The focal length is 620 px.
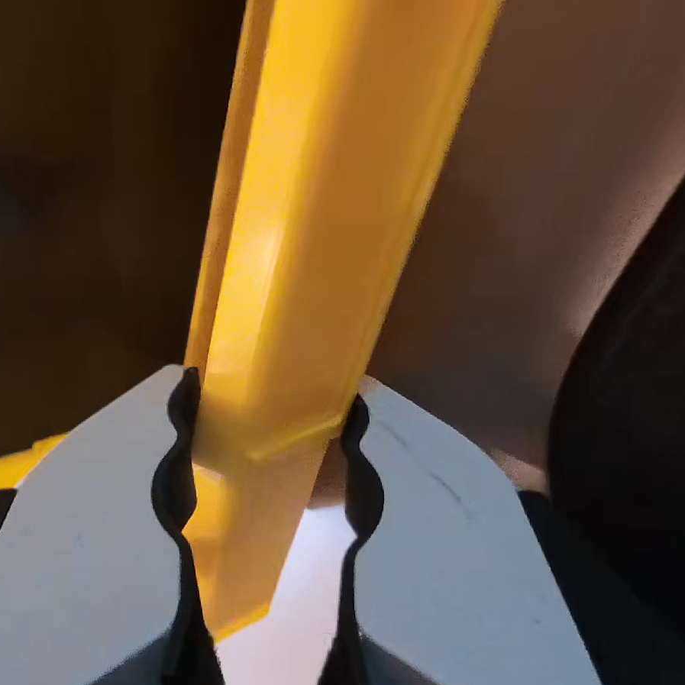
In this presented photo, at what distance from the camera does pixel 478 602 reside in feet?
0.241

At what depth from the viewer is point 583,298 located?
0.376ft

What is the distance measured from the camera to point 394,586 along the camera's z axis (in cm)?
7.5

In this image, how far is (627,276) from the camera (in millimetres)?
98

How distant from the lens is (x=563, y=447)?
4.06 inches

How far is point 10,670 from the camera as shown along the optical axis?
5.9 centimetres

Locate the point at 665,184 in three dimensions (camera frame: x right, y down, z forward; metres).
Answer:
(0.048, -0.022, 0.105)

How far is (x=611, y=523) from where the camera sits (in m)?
0.096

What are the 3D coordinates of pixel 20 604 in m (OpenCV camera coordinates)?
(-0.039, 0.032, 0.067)

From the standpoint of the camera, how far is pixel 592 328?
0.103m

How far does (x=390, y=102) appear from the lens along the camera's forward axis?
84 mm
